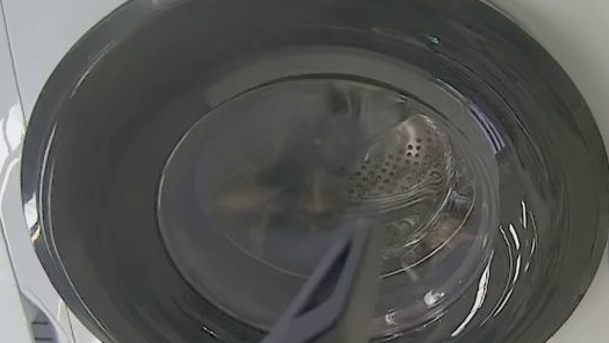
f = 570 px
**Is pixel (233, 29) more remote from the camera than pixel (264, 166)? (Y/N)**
N

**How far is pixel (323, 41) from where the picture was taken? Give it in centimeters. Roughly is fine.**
39 centimeters

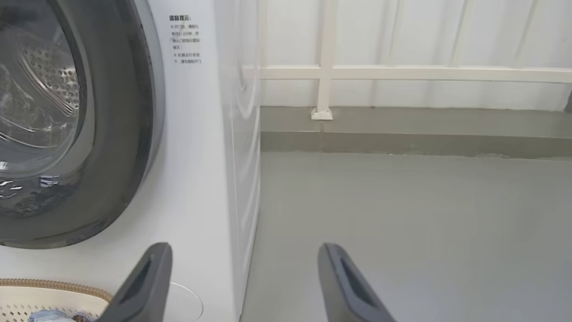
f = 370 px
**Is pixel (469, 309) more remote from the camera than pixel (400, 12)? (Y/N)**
N

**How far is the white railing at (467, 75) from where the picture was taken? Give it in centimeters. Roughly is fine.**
111 centimeters

